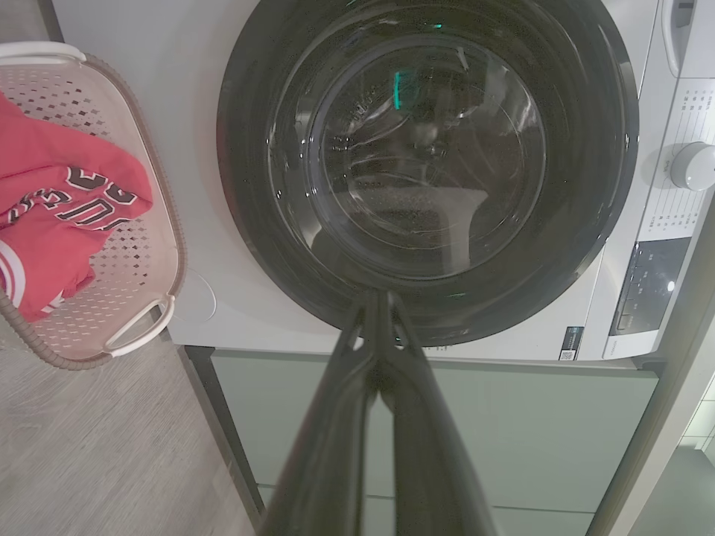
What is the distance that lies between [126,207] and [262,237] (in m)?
0.169

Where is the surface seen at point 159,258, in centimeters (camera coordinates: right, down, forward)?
(-27.9, -1.3, 53.8)

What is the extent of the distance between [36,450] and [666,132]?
0.889 m

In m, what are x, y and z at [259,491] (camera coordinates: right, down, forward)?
(-0.249, 0.571, 0.921)

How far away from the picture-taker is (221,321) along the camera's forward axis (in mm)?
649

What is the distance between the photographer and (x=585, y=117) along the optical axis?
383mm

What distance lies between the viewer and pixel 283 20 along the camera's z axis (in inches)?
15.80

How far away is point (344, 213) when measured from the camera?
1.777 ft

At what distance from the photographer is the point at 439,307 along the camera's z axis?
1.729 feet

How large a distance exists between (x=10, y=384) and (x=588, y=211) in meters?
0.734

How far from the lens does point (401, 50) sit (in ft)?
1.409

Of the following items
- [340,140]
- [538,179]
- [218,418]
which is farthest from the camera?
[218,418]

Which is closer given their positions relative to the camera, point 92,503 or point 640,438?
point 92,503

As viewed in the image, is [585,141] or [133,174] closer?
[585,141]

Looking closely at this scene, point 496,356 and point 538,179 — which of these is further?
point 496,356

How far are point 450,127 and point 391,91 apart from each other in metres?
0.086

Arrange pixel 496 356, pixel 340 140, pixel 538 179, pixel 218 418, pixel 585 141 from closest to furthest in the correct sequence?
pixel 585 141, pixel 538 179, pixel 340 140, pixel 496 356, pixel 218 418

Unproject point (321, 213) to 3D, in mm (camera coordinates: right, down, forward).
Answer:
(-50, -78, 533)

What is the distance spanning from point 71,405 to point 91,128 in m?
0.382

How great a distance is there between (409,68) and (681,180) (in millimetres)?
363

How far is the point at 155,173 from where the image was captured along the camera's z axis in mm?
497

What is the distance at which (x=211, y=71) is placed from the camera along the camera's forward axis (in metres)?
0.467

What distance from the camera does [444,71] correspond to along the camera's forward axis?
0.435 meters
